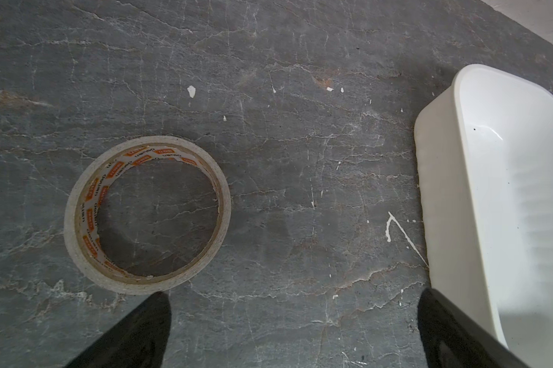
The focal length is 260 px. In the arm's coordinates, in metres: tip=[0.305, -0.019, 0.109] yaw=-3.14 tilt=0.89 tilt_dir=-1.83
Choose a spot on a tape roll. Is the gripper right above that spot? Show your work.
Tape roll: at (73, 222)
Going straight down, the gripper lands at: (252, 293)
Error right in the picture ≈ -0.107 m
Error up in the picture ≈ 0.037 m
Picture right, in the arm's axes = (cos(yaw), sin(yaw)) = (cos(-3.14), sin(-3.14)) = (-1.000, -0.002)
Picture up, in the arm's axes = (-sin(yaw), cos(yaw)) = (0.002, -1.000)
Move = error right × picture right + error up × picture up = -0.107 × (-1.000, -0.002) + 0.037 × (0.002, -1.000) = (0.107, -0.037) m
Target = tip + move = (0.305, -0.019) + (0.107, -0.037) = (0.412, -0.056) m
Distance to move = √(0.107² + (-0.037)²) = 0.113 m
Lined up (within 0.02 m)? 0.113 ≥ 0.02, so no
